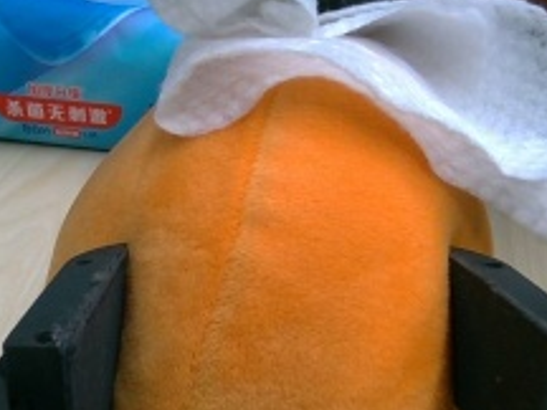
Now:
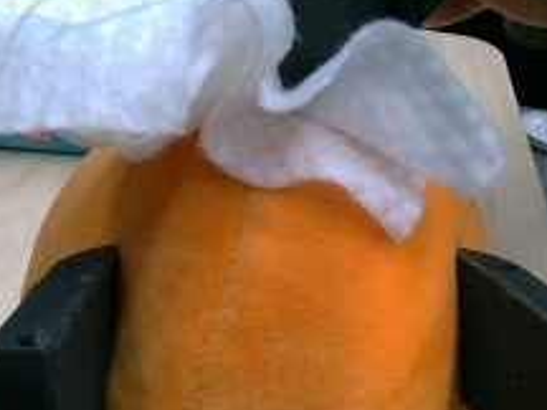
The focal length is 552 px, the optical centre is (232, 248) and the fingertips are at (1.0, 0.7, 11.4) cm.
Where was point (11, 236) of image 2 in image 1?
[39, 226]
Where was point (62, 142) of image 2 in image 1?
[88, 138]
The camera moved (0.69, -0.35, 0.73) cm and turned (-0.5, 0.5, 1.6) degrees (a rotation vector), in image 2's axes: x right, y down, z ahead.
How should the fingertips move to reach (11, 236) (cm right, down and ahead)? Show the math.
In image 1: (39, 226)
Lens distortion: small
Corrected for the turn = (39, 226) rotated by (0.5, -0.5, -1.6) degrees = (33, 227)
Shift in x = 33 - 11 = 22 px
Pixels from centre = 33 - 232 = -199 px
Depth = (focal length · move right - pixels from centre · move ahead) / shift = (552 · 0.69 - (-199) · 0.73) / 22 = (380.88 - (-145.27)) / 22 = 526.15 / 22 = 23.9 cm
Right of the camera = (x - centre x) · depth / focal length = (11 - 232) · 23.9 / 552 = -9.6 cm
Down from the camera = (y - centre y) · depth / focal length = (236 - 248) · 23.9 / 552 = -0.5 cm
Offset = (right, down, depth) - fingertips = (-9.6, -0.5, 23.9) - (1.0, 0.7, 11.4) = (-10.6, -1.2, 12.5) cm
Between the fingers? no
